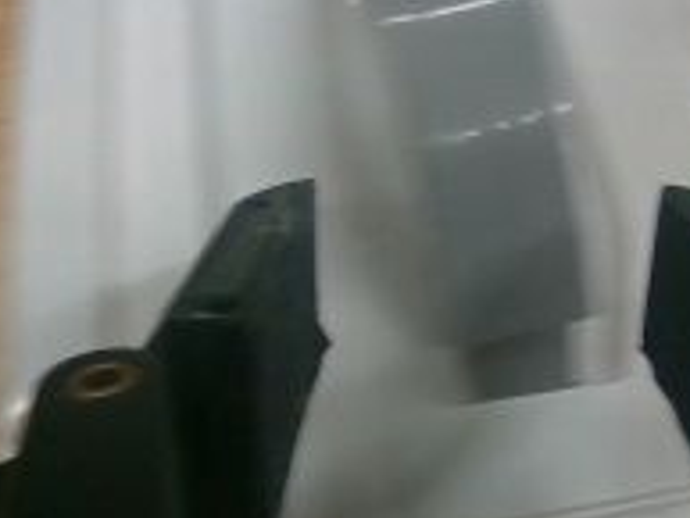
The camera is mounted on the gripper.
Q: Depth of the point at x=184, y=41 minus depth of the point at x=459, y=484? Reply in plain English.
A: The point at x=184, y=41 sits deeper in the scene than the point at x=459, y=484, by 37 mm.
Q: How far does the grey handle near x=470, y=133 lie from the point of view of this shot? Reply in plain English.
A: In camera coordinates, the grey handle near x=470, y=133 has a depth of 122 mm.
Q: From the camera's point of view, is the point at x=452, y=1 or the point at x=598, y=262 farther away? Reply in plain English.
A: Out of the point at x=598, y=262 and the point at x=452, y=1, the one further from the camera is the point at x=598, y=262.
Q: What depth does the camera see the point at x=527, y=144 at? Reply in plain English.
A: The z-distance from the camera to the point at x=527, y=144 is 122 mm.
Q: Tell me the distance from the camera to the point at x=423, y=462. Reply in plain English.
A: Looking through the camera, the point at x=423, y=462 is about 138 mm away.
